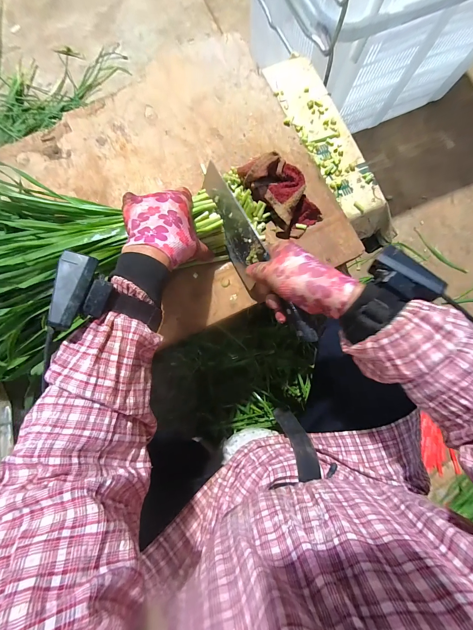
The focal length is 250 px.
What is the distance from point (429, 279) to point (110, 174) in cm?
48.4

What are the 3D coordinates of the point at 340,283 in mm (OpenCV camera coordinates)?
(105, -32, 255)

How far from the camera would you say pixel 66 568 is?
14.8cm

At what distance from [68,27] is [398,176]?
4.439 feet

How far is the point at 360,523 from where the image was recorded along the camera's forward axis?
20.8 centimetres

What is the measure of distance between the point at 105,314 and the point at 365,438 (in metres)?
0.38

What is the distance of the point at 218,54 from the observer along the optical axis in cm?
47.1

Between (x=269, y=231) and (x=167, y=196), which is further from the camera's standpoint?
(x=269, y=231)

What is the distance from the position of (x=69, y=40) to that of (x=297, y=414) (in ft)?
5.05

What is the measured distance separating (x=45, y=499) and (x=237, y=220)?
0.34 meters

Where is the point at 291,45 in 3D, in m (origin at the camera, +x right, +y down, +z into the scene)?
(0.137, -0.677, 0.633)

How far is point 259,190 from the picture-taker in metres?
0.40

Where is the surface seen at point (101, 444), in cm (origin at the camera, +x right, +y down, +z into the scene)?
(-11.1, 10.7, 20.7)

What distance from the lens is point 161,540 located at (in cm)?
34.1

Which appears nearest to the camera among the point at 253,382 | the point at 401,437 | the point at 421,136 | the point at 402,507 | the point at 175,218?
the point at 402,507

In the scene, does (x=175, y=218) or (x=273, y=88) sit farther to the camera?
(x=273, y=88)

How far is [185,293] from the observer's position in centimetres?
39.8

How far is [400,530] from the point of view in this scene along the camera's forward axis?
0.19 meters

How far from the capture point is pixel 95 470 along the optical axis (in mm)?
201

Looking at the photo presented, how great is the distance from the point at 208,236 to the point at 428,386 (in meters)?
0.31

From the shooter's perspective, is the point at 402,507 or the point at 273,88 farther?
the point at 273,88

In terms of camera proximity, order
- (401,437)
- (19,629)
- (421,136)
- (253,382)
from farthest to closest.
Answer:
(421,136)
(253,382)
(401,437)
(19,629)

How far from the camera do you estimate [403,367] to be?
235 millimetres
